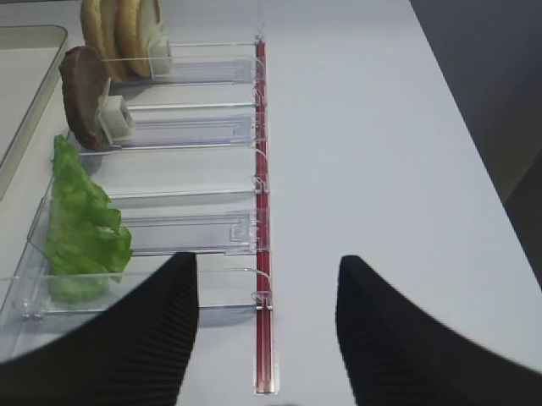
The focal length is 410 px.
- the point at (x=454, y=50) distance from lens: 620 mm
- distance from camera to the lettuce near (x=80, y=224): 268 mm
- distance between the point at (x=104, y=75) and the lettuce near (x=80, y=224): 175 mm
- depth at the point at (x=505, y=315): 292 mm
